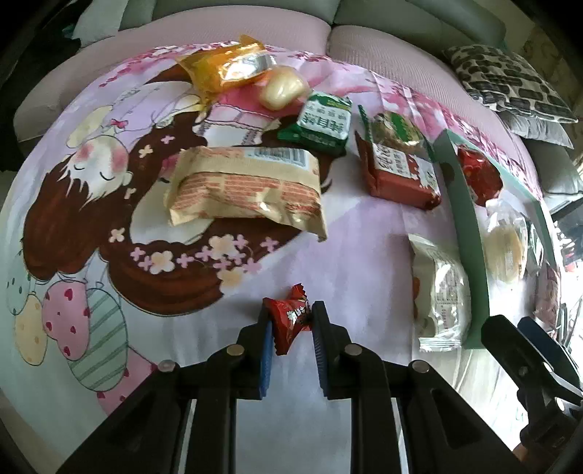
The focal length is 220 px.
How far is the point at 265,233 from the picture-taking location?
14.1cm

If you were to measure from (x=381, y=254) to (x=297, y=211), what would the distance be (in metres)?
0.068

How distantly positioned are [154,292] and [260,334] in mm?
75

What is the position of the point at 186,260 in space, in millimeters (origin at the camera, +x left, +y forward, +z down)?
(64, 127, 6)

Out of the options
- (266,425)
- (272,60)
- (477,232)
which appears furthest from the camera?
(272,60)

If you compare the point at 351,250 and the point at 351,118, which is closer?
the point at 351,250

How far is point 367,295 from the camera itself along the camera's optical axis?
13.7cm

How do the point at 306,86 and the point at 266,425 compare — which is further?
the point at 306,86

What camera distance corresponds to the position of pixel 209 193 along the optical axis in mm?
109

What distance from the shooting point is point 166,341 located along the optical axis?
10.8 cm

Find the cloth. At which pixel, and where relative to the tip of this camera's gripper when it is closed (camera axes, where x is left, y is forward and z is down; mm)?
[364,263], offset (-49, 13, -27)

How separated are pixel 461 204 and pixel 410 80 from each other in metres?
0.322

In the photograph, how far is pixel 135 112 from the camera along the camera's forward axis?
15.1 centimetres

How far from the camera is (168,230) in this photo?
0.431 feet

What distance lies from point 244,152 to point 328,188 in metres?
0.068

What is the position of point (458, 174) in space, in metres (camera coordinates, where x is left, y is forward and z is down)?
(-0.162, 0.162, -0.074)

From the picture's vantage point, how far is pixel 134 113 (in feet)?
0.492

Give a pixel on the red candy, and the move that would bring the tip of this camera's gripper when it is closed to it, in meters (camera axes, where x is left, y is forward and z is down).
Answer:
(291, 319), offset (-0.001, -0.025, -0.001)

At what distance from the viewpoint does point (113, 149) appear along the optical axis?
0.139 m
